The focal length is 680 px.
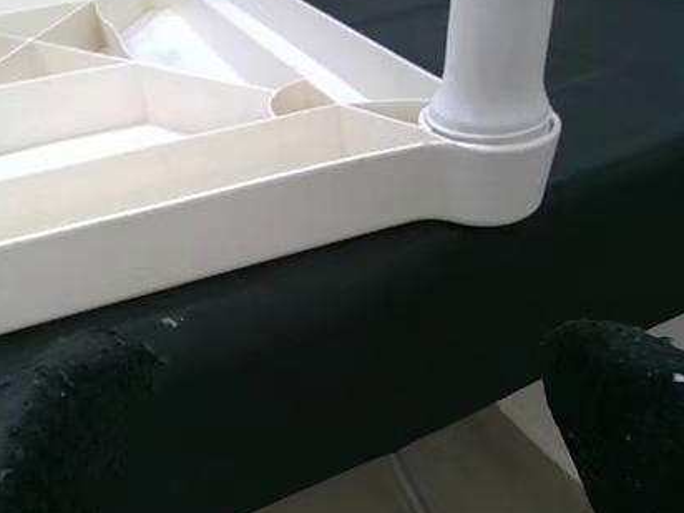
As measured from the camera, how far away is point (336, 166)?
24.1cm

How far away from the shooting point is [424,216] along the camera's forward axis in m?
0.271

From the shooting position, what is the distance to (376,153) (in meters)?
0.247

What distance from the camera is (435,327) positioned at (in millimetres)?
274

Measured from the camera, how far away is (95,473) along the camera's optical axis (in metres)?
0.078

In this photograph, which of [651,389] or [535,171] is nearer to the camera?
[651,389]

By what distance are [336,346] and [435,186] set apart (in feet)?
0.236

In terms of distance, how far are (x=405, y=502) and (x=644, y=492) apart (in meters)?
0.822

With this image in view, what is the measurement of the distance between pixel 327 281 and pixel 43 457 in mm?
185

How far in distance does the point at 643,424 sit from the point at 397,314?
184 millimetres

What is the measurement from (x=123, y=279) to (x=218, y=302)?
3.3 cm

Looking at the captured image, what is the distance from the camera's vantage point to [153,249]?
22.5cm

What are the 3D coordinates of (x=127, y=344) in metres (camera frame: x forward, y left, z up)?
(0.094, 0.030, -0.012)

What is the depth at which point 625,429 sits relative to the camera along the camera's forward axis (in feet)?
0.267

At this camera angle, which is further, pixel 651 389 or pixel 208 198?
pixel 208 198

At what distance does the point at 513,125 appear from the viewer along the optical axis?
0.258 m

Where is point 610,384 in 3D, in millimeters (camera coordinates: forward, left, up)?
(86, -33, -16)

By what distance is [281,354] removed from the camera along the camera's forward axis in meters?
0.241

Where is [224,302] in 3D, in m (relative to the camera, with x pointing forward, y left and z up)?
(0.235, 0.041, -0.016)

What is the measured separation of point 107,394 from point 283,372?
0.162 meters
